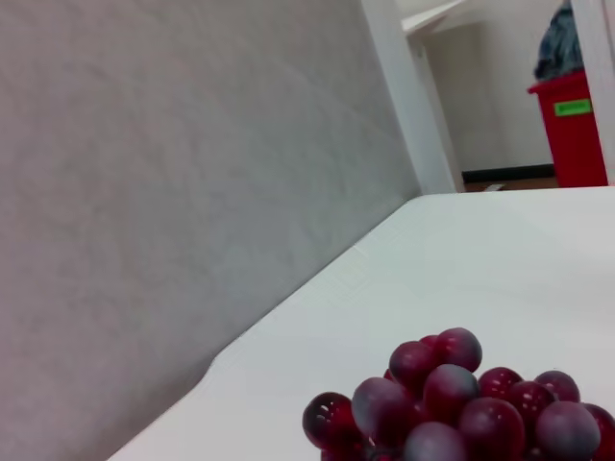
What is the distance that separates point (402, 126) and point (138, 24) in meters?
0.414

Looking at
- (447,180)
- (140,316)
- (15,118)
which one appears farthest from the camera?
(447,180)

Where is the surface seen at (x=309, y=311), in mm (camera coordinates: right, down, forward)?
(10, 87, 645)

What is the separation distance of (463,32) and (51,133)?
1893mm

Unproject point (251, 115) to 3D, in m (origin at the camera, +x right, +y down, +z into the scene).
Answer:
(-0.057, -0.134, 0.669)

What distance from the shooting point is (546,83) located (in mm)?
1719

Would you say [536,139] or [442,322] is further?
[536,139]

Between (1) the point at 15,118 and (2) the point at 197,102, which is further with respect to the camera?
(2) the point at 197,102

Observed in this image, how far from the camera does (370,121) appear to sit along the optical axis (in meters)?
0.803

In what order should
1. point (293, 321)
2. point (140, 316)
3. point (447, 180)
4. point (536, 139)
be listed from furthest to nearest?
point (536, 139), point (447, 180), point (293, 321), point (140, 316)

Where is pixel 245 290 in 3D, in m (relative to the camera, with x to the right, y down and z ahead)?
(-0.063, 0.066, 0.666)

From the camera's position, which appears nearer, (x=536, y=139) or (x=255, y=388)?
(x=255, y=388)

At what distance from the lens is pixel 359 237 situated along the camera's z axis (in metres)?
0.787

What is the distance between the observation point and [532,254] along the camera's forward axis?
569mm

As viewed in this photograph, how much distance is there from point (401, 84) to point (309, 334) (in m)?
0.421

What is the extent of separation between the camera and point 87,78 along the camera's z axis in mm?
544

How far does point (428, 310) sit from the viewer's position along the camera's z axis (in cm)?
55.1

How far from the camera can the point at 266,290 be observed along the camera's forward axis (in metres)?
0.686

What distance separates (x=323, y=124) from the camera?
2.442 ft

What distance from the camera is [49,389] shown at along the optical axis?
0.526 m

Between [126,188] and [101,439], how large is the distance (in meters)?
0.239

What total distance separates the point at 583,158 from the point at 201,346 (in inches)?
57.26

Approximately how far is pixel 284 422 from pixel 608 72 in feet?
2.918
